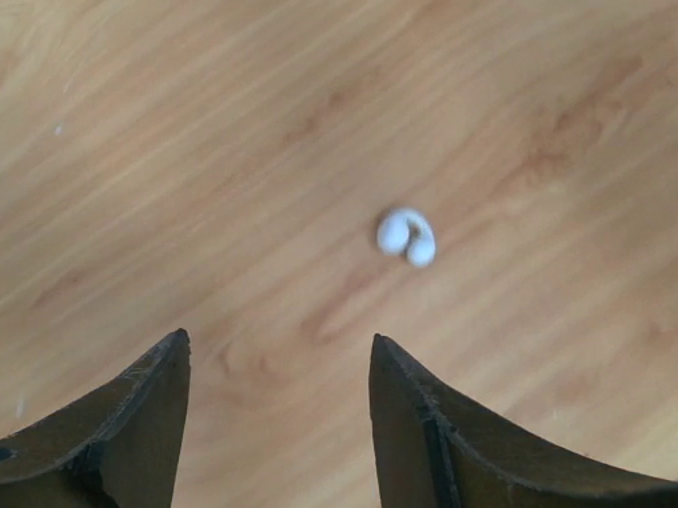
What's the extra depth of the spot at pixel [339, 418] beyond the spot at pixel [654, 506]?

227 mm

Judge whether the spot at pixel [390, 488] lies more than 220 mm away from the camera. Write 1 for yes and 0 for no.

0

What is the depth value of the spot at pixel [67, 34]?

249 mm

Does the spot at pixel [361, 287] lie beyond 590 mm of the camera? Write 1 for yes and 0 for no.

0

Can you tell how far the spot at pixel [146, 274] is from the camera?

255 mm

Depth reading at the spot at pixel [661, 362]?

299 mm

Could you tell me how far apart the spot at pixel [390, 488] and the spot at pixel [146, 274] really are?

171 mm

